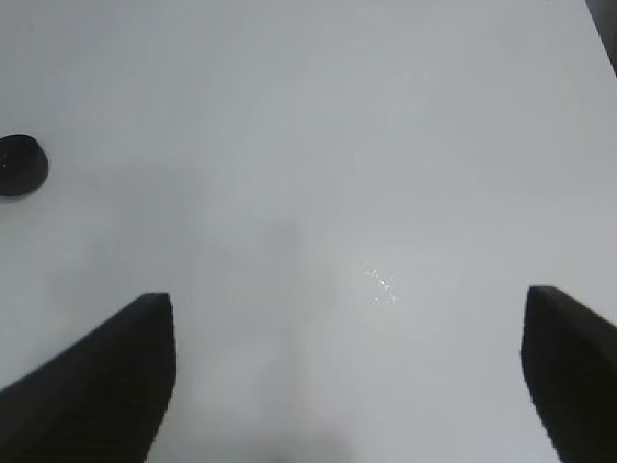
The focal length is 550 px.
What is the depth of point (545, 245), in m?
0.396
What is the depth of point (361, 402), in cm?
33.7
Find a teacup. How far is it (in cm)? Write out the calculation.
Pixel: (13, 164)
Opposite edges: (16, 134), (16, 196)
Span in pixels = 196 - 134 = 62 px
Actual span ~ 4.9 cm
Distance = focal length * actual span / span in pixels = 550 * 4.9 / 62 = 43.5 cm
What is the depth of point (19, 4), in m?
0.558
